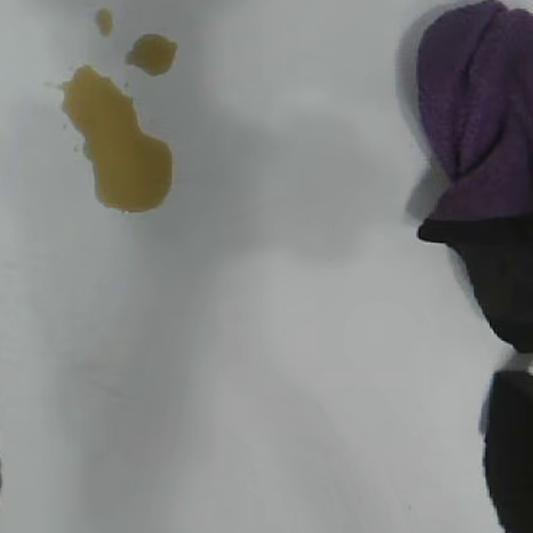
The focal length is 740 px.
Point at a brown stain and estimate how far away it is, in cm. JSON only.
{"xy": [132, 162], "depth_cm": 34.0}
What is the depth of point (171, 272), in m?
0.333
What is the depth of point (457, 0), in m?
0.289
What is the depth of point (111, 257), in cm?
34.3
